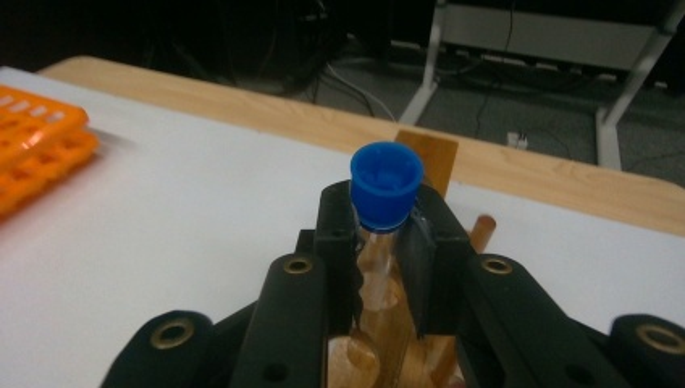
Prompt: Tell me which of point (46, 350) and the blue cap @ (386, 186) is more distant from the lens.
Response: Point (46, 350) is the more distant one.

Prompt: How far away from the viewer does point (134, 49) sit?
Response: Estimated at 54.5 inches.

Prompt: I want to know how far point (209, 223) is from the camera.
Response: Depth: 10.6 inches.

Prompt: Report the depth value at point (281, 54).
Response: 59.0 inches or so.

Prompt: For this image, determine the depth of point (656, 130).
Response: The camera is 56.0 inches from point (656, 130).

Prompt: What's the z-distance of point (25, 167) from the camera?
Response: Close to 10.8 inches.

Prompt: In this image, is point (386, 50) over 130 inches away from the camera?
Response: No

